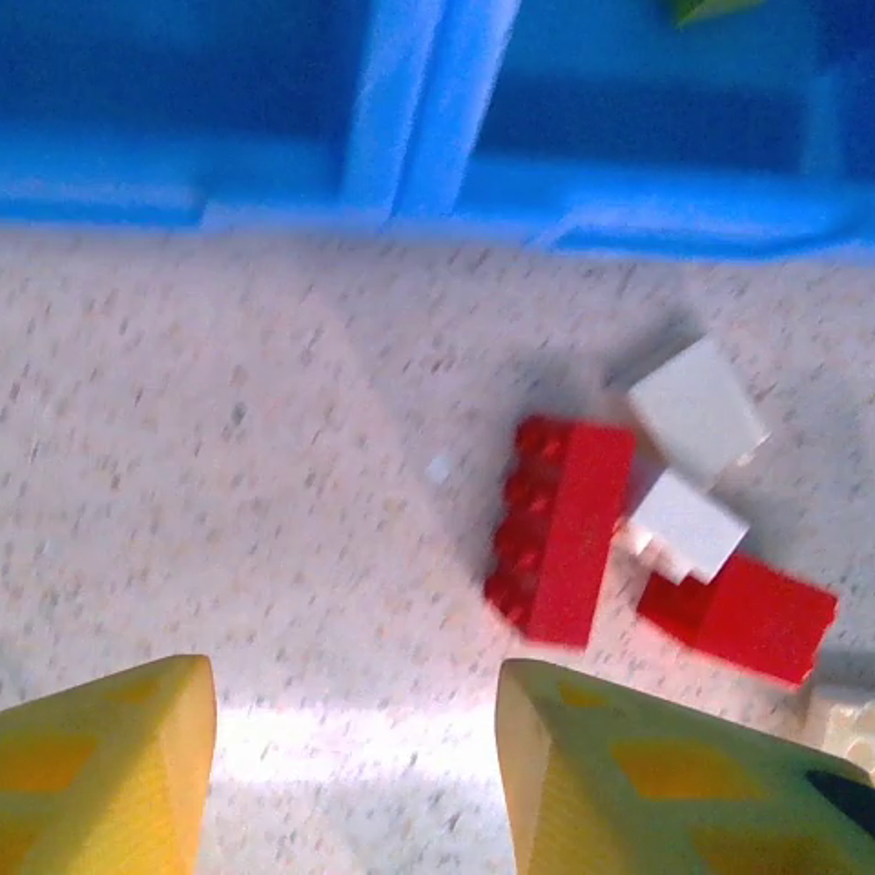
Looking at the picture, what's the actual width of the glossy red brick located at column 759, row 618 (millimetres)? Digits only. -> 29
